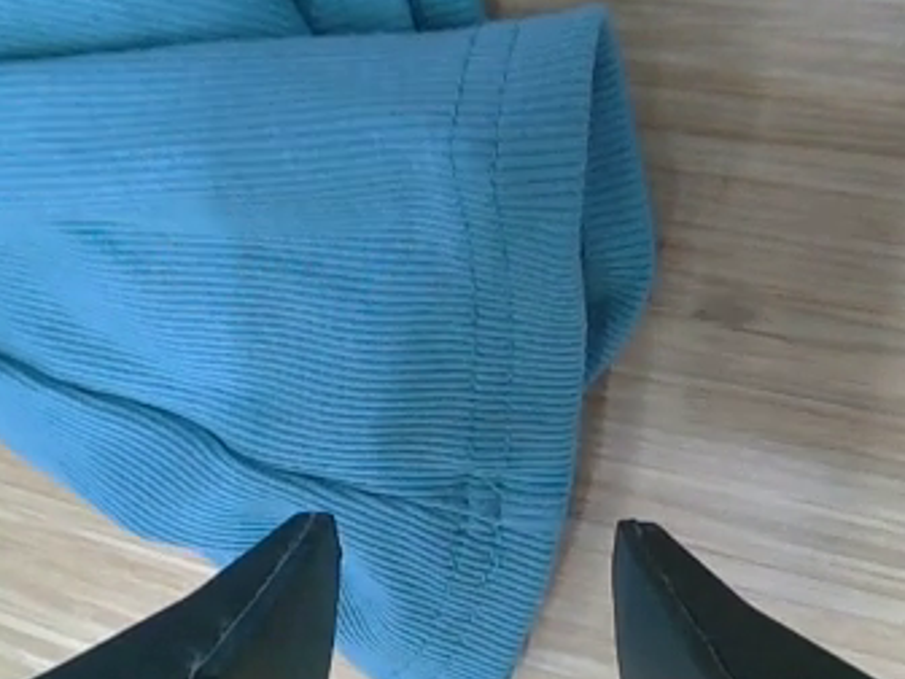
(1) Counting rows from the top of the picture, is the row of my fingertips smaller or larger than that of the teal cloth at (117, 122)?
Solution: larger
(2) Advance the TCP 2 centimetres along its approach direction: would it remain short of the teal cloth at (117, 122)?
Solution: yes
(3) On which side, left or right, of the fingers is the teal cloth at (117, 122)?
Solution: left
